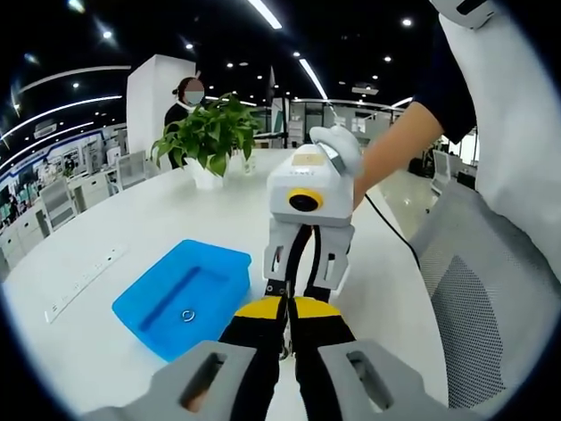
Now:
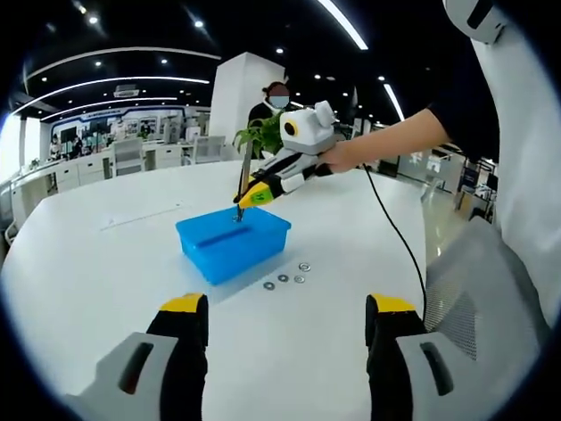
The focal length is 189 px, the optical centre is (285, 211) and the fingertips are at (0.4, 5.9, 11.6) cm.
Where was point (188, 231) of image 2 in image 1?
[129, 309]
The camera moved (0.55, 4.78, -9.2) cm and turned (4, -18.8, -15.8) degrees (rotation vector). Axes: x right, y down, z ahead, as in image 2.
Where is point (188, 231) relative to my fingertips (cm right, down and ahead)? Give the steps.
Match in image 1: (129, 309)
Lens distortion: too large to triangulate
Depth by eye: about 29.4 cm
Right of the camera: about -16.7 cm
Down from the camera: about 3.4 cm
Offset = (right, down, depth) - fingertips = (-16.7, 3.4, 29.4) - (0.4, 5.9, 11.6) = (-17.1, -2.5, 17.8) cm
If I closed now, would that point be between the fingertips? no
